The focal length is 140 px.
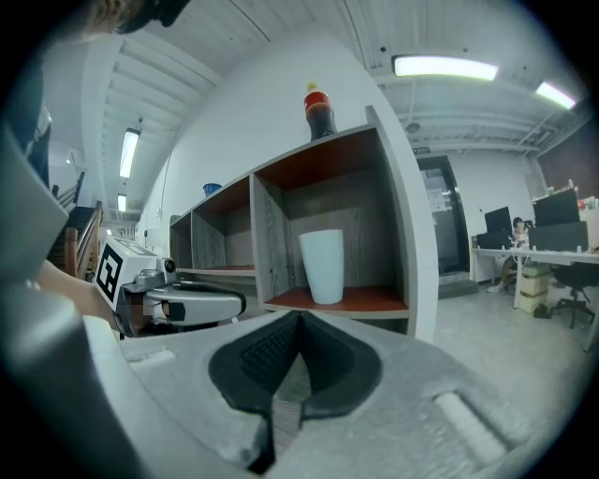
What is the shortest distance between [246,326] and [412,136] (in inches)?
110.11

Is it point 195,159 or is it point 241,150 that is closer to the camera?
point 241,150

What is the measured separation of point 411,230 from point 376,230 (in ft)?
0.435

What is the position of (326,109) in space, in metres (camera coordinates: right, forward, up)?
(0.054, 0.231, 0.269)

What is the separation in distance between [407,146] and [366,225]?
0.709ft

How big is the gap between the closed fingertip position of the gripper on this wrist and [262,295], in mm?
173

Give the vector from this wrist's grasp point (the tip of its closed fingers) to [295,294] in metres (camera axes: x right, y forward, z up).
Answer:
(-0.004, 0.193, -0.069)

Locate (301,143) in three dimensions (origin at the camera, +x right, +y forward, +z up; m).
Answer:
(0.005, 0.373, 0.284)

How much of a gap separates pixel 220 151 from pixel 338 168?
634 mm

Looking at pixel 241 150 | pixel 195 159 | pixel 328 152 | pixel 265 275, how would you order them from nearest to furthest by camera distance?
pixel 328 152 < pixel 265 275 < pixel 241 150 < pixel 195 159

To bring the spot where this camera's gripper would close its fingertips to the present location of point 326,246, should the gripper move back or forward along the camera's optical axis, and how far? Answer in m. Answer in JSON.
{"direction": "forward", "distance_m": 0.110}

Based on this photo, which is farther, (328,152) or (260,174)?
(260,174)

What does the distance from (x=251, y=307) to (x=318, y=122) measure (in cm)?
55.6

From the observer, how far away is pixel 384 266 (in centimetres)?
26.8

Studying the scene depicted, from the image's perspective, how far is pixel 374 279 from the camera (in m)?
0.276

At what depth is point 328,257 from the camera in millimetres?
218

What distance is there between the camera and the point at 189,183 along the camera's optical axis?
74.7 cm

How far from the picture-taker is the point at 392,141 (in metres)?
0.258

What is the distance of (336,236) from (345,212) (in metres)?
0.116

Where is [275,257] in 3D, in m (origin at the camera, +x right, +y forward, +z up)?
(-0.055, 0.309, -0.042)

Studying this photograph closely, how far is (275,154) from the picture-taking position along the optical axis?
0.416 metres

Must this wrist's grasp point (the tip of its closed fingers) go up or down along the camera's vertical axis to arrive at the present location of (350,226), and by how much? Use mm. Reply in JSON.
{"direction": "up", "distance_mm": 80}

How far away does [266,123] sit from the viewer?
1.461 ft

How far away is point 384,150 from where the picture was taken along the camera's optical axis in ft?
0.540

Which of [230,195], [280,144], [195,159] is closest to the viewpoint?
[230,195]

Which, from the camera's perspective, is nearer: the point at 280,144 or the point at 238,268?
the point at 238,268

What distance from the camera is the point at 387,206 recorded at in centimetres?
24.9
